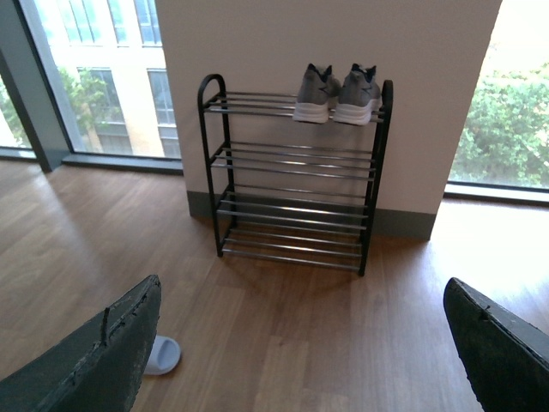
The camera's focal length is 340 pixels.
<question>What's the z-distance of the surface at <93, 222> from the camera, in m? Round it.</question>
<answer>1.25 metres</answer>
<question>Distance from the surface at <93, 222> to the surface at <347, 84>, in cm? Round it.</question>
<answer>102 centimetres</answer>
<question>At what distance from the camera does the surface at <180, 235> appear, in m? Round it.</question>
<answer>1.19 metres</answer>
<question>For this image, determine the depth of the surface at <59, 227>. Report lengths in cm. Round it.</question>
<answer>122 centimetres</answer>
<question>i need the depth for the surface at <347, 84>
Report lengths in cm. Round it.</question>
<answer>76 centimetres</answer>
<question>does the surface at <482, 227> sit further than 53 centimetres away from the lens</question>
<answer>yes</answer>
